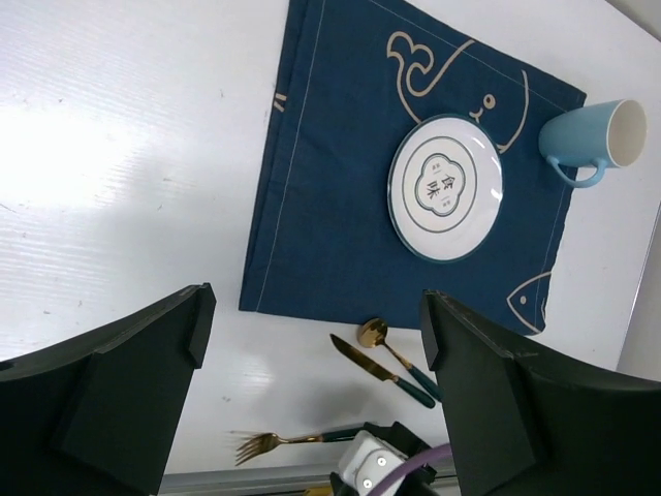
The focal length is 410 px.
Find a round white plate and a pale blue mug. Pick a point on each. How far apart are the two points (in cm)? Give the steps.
Round white plate: pixel (446, 176), depth ≈ 50.3 cm
Pale blue mug: pixel (602, 136), depth ≈ 47.6 cm
Offset in the image plane ≈ 18.3 cm
Depth offset = 50.3 - 47.6 = 2.7 cm
Straight-line distance = √(offset in the image plane² + depth offset²) = √(18.3² + 2.7²) = 18.5 cm
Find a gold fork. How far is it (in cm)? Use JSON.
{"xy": [262, 443], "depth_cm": 45.8}
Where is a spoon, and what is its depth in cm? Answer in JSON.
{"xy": [373, 333], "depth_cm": 48.6}
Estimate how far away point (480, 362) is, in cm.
9.6
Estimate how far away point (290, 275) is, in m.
0.438
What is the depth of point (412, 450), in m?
0.399
